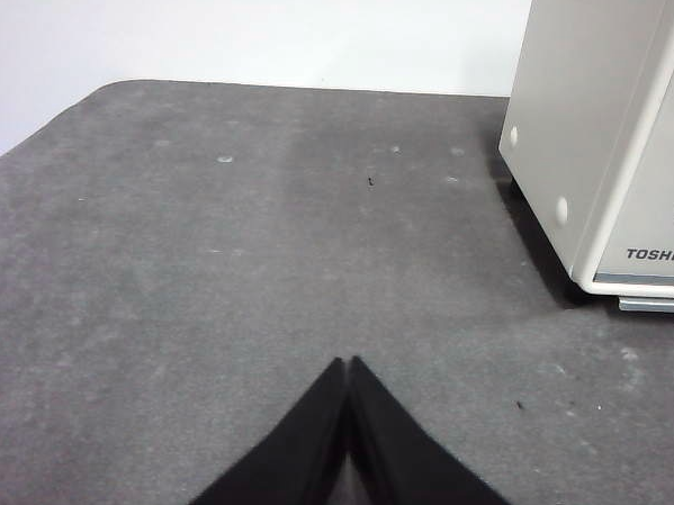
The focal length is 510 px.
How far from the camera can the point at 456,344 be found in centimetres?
29.9

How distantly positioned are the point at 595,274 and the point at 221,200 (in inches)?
11.45

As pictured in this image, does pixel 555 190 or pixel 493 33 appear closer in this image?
pixel 555 190

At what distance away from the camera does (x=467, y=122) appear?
2.016ft

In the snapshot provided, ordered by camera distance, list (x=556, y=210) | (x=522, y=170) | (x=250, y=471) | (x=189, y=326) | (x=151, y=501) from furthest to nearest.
(x=522, y=170) → (x=556, y=210) → (x=189, y=326) → (x=151, y=501) → (x=250, y=471)

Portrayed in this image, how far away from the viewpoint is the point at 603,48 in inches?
10.85

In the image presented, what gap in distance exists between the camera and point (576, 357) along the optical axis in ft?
0.964

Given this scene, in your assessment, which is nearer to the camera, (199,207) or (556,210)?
(556,210)

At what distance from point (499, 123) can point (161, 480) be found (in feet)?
1.767

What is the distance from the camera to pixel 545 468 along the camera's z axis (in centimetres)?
23.5

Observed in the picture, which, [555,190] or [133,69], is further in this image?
[133,69]

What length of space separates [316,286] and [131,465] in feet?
0.501

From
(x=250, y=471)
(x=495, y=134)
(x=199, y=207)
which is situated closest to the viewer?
(x=250, y=471)

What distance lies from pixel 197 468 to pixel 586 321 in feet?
0.794

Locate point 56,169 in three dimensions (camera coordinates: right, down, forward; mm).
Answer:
(-256, -76, 476)

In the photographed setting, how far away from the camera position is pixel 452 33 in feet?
2.148

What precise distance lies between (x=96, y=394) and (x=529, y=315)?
9.95 inches

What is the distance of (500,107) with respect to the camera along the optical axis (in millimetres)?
664

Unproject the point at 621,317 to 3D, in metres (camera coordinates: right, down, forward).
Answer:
(0.181, 0.042, 0.323)

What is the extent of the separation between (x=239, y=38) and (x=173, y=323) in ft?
1.583

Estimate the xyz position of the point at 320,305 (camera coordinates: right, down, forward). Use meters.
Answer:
(-0.011, 0.034, 0.326)

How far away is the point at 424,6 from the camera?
63.7cm

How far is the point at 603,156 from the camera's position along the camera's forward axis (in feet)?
0.889
